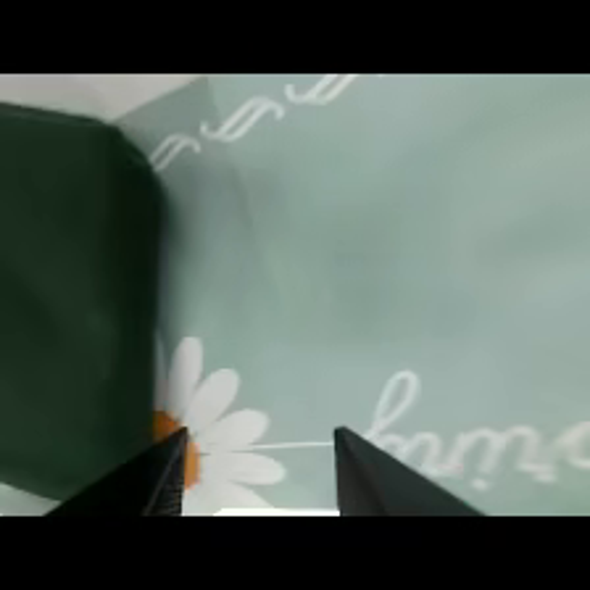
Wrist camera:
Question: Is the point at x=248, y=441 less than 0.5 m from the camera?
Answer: Yes

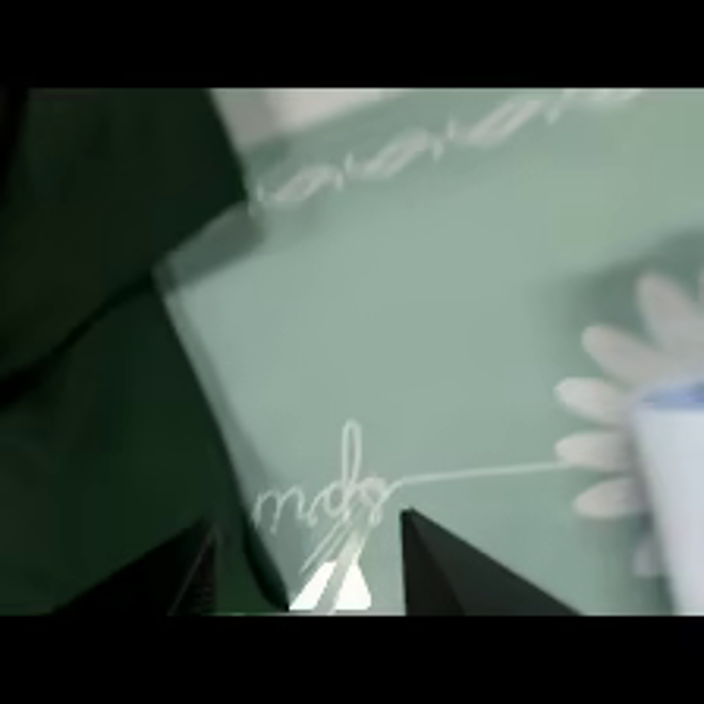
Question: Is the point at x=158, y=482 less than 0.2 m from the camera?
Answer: No

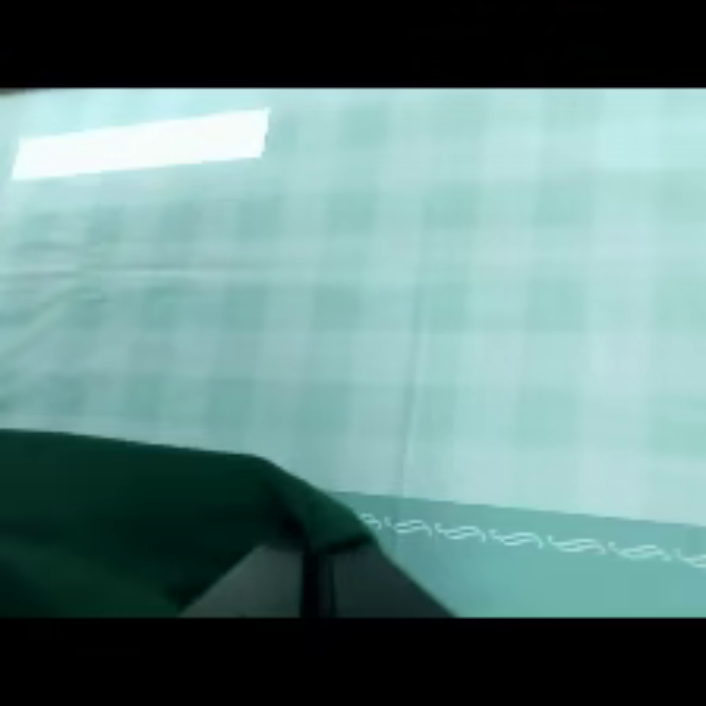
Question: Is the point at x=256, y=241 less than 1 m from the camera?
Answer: Yes

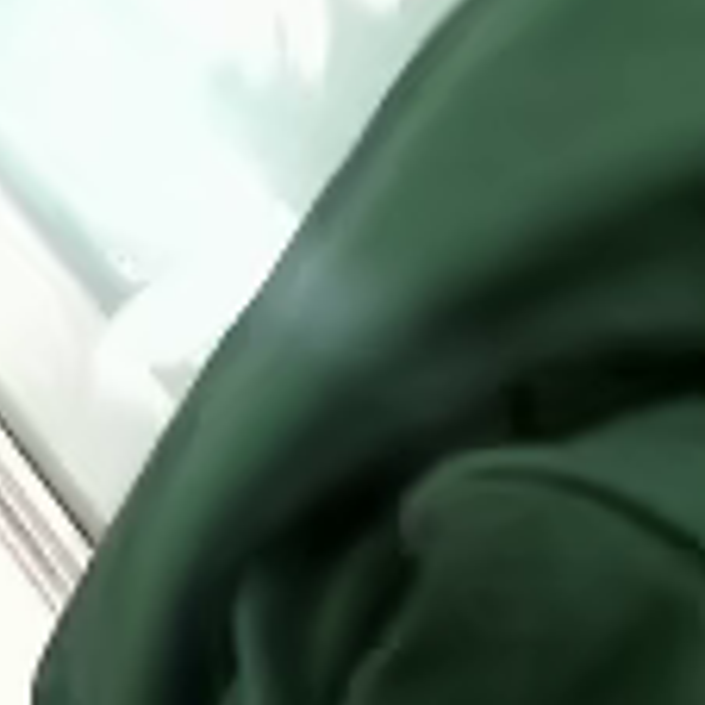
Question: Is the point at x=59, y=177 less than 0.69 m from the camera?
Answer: Yes

